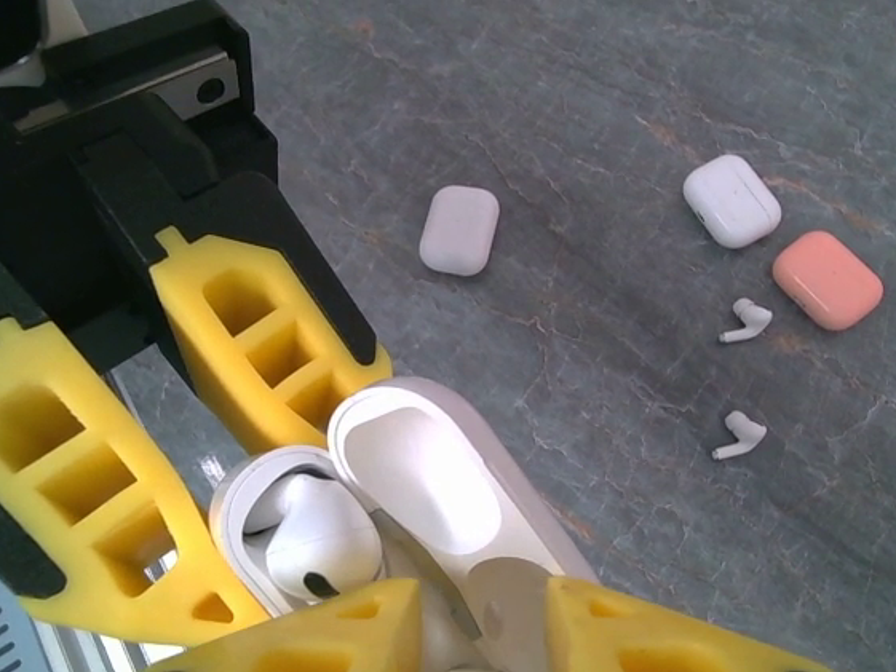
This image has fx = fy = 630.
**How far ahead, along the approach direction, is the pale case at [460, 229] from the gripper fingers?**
I'd say 13 in.

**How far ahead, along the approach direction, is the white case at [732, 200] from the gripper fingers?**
I'd say 13 in.

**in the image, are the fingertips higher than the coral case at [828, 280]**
No.

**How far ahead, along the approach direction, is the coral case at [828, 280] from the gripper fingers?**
I'd say 11 in.

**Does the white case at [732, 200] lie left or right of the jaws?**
Right.

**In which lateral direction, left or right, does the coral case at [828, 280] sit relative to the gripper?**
Hmm, right.

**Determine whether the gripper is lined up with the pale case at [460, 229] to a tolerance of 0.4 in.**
no

